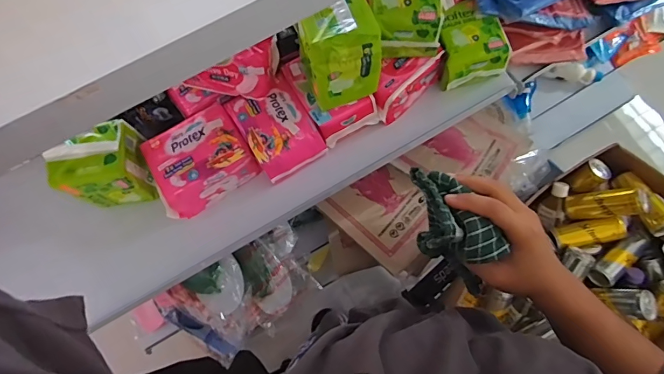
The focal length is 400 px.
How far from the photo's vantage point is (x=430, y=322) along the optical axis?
0.368 m

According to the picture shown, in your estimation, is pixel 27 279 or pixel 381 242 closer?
pixel 27 279

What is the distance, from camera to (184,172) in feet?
1.786

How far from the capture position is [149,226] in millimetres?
800

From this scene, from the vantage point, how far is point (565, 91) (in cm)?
105.1

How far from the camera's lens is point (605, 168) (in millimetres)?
805

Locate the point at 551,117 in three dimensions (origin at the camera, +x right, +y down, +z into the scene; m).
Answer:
(0.923, -0.290, 1.647)

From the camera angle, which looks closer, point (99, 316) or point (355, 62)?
point (355, 62)

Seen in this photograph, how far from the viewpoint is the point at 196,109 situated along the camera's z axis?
572 millimetres

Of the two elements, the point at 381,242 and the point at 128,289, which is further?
the point at 381,242

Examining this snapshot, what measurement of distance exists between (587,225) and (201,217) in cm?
78.2

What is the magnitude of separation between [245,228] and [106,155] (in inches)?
15.08

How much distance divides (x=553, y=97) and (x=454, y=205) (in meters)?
0.880

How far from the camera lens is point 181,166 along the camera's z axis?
550 millimetres

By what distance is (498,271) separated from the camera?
374 mm

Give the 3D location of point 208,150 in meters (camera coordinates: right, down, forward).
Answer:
(-0.167, -0.049, 0.549)

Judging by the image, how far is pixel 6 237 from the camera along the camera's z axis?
0.662 metres

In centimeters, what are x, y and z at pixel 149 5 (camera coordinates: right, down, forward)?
(-20.1, -20.1, 44.9)

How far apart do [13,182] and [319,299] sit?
1.197m

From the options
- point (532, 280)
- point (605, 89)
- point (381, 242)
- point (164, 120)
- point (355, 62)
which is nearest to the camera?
point (532, 280)

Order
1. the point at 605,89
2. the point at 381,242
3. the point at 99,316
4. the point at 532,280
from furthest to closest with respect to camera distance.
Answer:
the point at 605,89 > the point at 381,242 > the point at 99,316 > the point at 532,280

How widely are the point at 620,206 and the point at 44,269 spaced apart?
103.4cm

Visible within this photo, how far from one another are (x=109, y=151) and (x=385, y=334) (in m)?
0.413
